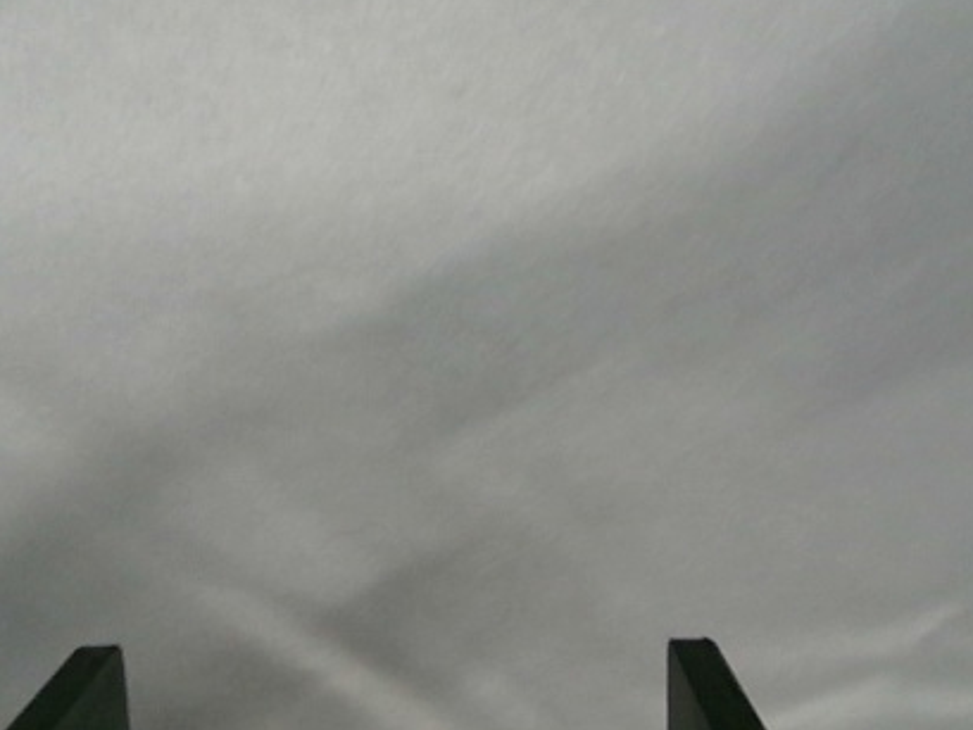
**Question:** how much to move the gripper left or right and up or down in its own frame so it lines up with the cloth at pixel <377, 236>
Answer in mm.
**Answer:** The gripper should go 8 millimeters left and 72 millimeters up.

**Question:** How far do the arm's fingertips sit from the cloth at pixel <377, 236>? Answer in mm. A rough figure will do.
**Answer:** Something like 97 millimeters.

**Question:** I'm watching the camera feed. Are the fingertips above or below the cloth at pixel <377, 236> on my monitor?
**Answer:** The fingertips appear below the cloth at pixel <377, 236> in the picture.

